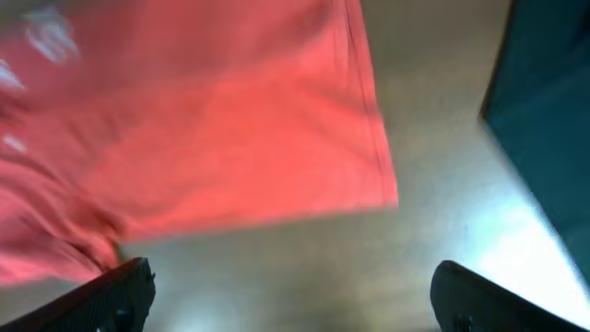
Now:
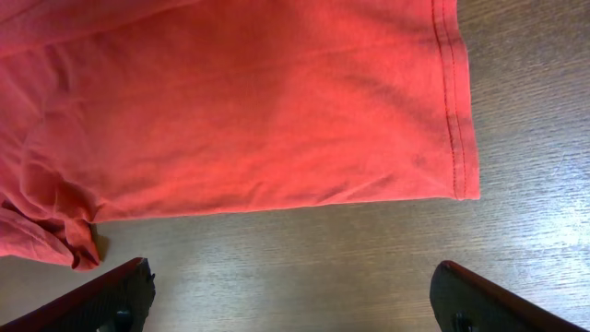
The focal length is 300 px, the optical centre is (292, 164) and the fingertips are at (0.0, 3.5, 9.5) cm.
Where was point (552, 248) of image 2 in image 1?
[444, 232]
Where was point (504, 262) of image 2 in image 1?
[420, 247]
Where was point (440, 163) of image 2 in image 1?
[374, 182]
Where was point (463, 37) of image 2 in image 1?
[379, 108]
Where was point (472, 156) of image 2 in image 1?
[392, 176]
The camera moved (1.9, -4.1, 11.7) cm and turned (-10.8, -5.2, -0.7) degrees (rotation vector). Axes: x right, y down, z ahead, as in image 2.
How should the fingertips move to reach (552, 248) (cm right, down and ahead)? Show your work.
In image 1: (444, 232)
Lens distortion: small
Without the rotation = (444, 232) rotated by (10.8, 5.2, 0.7) degrees = (475, 178)
Shift in x = 475 − 552 = -77 px
Pixels from centre = 475 − 292 = 183 px
Depth = (focal length × move right − pixels from centre × move ahead) / shift = (300 × 1.9 − 183 × 11.7) / (-77) = (570 − 2141.1) / (-77) = -1571.1 / (-77) = 20.4 cm
Right of the camera ≈ 17.9 cm
Down from the camera ≈ 5.8 cm
From the fingertips = (right, down, depth) − fingertips = (17.9, 5.8, 20.4) − (0.0, 3.5, 9.5) = (17.9, 2.3, 10.9) cm
If I closed now, would that point be between the fingertips? no
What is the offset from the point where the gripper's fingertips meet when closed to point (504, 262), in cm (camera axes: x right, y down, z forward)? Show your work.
In image 1: (420, 247)
Lens distortion: small
Without the rotation = (420, 247) rotated by (10.8, 5.2, 0.7) degrees = (448, 192)
Shift in y = 192 − 262 = -70 px
Pixels from centre = 192 − 164 = 28 px
Depth = (focal length × move down − pixels from centre × move ahead) / shift = (300 × (-4.1) − 28 × 11.7) / (-70) = (-1230 − 327.6) / (-70) = -1557.6 / (-70) = 22.3 cm
Right of the camera ≈ 16.0 cm
Down from the camera ≈ 7.3 cm
From the fingertips = (right, down, depth) − fingertips = (16.0, 7.3, 22.3) − (0.0, 3.5, 9.5) = (16.0, 3.8, 12.8) cm
If I closed now, would that point be between the fingertips? no
